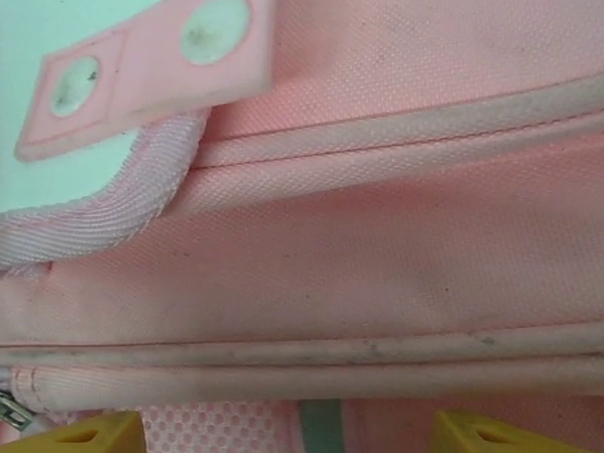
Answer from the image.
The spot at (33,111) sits 105 millimeters from the camera.
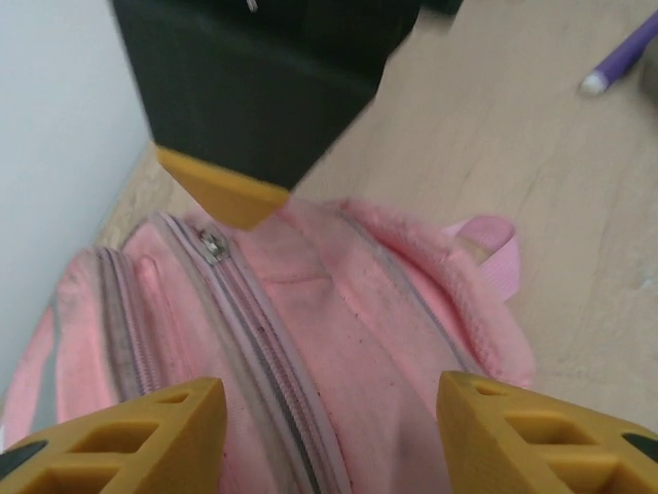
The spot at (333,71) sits 83 millimeters from the camera.
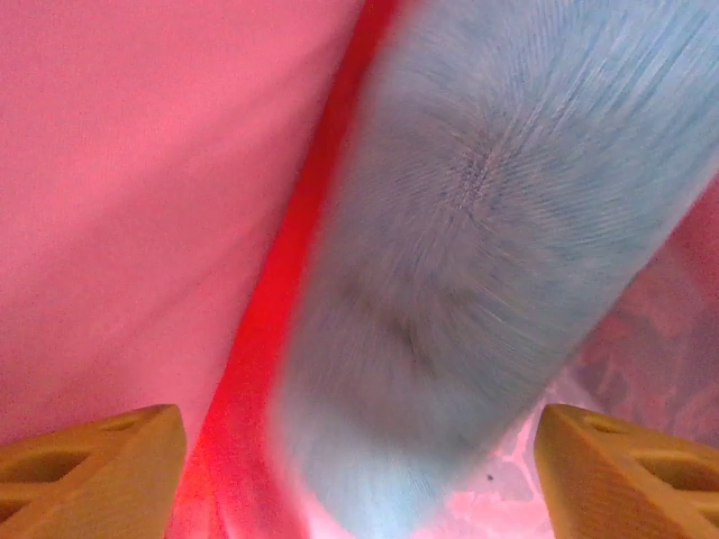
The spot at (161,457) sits 85 millimeters from the camera.
